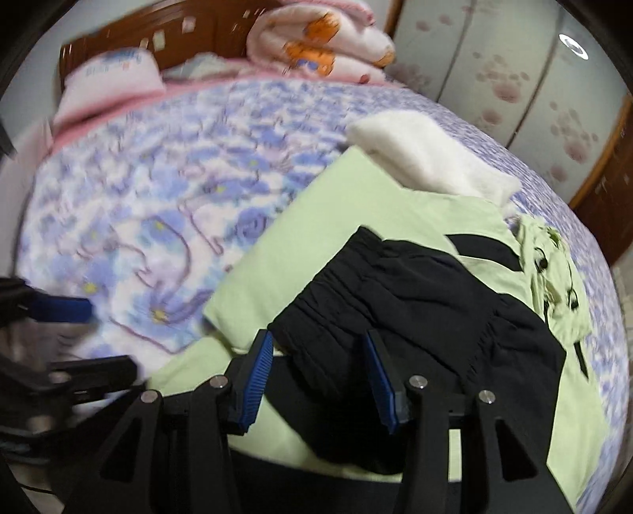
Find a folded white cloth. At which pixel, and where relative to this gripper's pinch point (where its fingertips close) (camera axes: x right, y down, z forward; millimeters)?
(427,158), offset (155, -197, 161)

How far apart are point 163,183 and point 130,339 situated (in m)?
0.186

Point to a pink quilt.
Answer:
(325, 44)

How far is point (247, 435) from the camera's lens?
115 mm

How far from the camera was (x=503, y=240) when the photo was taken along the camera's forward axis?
9.04 inches

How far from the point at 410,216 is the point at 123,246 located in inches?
10.60

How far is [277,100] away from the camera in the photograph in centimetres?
44.5

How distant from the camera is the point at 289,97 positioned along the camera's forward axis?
0.473 metres

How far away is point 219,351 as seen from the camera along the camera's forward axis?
0.461ft

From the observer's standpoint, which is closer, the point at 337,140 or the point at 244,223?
the point at 244,223

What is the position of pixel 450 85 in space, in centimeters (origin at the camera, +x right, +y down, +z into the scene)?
(108.2, -152.6, 131.1)

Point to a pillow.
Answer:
[111,75]

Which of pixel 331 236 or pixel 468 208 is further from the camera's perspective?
pixel 468 208

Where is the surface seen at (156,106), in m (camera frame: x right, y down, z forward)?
(-0.372, -0.384, 0.370)

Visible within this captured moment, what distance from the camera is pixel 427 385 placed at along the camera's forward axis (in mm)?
70

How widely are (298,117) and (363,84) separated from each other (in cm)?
74.1

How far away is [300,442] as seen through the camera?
117 mm

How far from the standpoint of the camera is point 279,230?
0.170 meters

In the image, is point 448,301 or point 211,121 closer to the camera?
point 448,301

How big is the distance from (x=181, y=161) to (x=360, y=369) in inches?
12.47
